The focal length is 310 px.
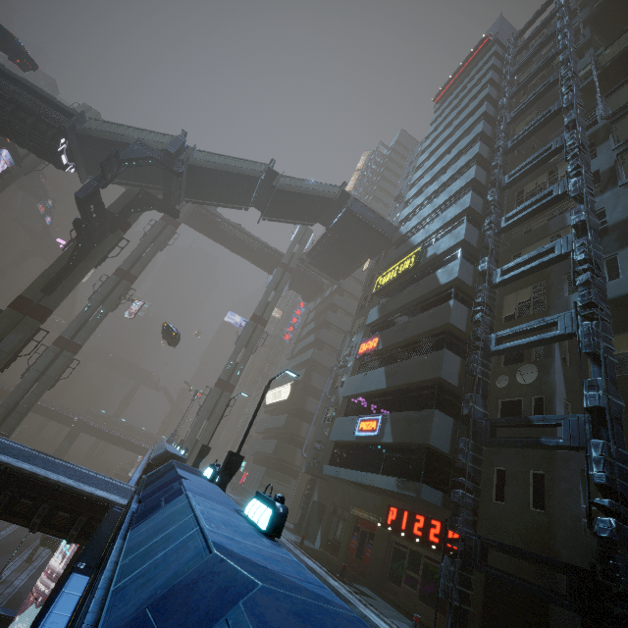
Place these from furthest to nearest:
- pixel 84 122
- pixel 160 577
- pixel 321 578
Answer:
1. pixel 84 122
2. pixel 321 578
3. pixel 160 577

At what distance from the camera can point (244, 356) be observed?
123 feet

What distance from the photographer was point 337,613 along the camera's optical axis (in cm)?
238

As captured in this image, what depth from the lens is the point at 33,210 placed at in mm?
58531

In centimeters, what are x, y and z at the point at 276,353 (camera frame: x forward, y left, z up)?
(7194, 865, -910)

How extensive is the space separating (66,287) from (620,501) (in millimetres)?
30353

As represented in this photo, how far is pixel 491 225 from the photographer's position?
18.2 m

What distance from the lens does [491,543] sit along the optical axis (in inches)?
394

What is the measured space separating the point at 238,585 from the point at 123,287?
38279mm

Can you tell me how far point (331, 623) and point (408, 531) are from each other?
1576cm

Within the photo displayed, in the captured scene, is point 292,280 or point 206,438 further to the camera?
point 292,280

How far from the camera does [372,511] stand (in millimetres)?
18000

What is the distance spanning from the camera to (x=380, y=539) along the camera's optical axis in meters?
16.5

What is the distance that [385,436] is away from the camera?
15523 millimetres

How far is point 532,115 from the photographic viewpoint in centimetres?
2489

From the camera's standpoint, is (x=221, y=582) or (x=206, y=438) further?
(x=206, y=438)

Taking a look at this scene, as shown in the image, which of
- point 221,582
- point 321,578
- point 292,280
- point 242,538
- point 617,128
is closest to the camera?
point 221,582

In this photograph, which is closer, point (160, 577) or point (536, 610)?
point (160, 577)

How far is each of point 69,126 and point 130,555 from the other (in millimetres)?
26730

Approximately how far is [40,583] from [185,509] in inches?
1572

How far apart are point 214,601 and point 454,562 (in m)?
11.5

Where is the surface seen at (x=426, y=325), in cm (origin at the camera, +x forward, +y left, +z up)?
(1728, -618, -62)

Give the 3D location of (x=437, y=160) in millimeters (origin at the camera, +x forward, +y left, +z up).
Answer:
(30234, -11858, 14786)
